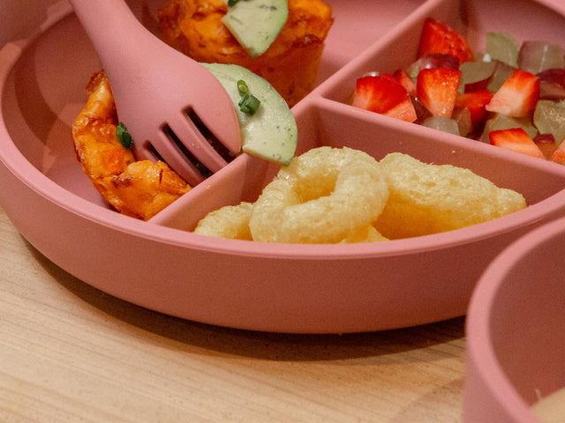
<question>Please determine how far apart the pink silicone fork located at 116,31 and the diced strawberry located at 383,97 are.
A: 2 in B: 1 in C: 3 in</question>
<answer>C: 3 in</answer>
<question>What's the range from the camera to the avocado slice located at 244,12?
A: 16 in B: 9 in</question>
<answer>A: 16 in</answer>
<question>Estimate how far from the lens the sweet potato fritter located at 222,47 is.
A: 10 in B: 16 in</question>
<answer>B: 16 in</answer>
